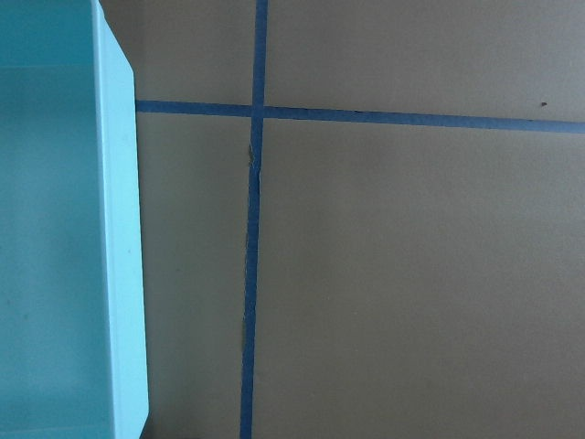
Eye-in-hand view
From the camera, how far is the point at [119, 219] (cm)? 29.5 cm
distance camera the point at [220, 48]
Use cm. 36.7 cm
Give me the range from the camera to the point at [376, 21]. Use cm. 37.7 cm
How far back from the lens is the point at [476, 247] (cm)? 38.2 cm
